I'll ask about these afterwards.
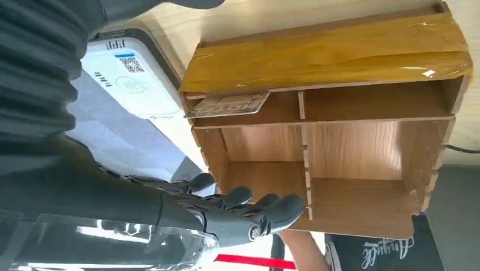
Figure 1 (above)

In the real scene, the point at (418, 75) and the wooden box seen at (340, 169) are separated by 141 mm, point to point.
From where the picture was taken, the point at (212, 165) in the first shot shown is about 259 mm away.
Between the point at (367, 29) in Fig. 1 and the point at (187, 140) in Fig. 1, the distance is 325 mm.
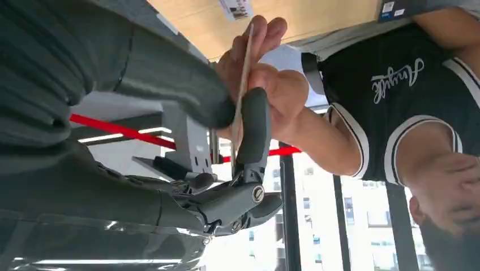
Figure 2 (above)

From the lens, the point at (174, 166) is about 1245 mm away.
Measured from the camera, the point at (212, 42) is 569 mm away.
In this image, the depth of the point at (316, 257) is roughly 3256 mm.
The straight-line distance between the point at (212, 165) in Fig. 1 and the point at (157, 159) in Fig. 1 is 2622 mm.
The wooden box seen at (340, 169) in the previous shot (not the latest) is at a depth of 269 mm.
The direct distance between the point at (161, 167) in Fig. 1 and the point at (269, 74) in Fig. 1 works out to 2955 mm.
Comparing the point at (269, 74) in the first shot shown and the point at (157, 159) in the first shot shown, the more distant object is the point at (157, 159) in the first shot shown.
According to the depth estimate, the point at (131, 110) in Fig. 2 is 3286 mm from the camera.
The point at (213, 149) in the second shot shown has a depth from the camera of 1603 mm.
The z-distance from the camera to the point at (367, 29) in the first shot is 178 mm.
